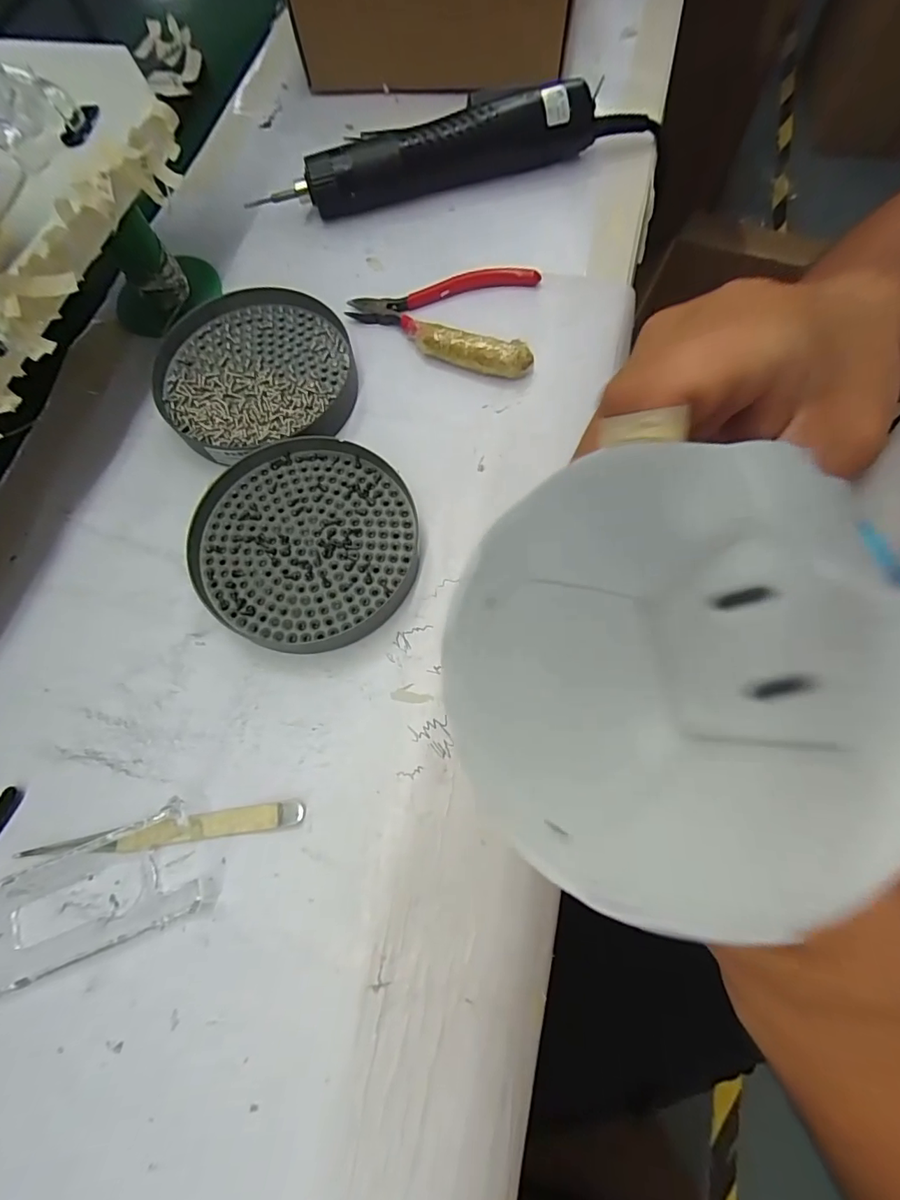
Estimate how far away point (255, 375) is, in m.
0.285
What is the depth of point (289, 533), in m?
0.248
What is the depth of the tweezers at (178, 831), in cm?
22.2
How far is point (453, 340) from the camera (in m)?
0.297
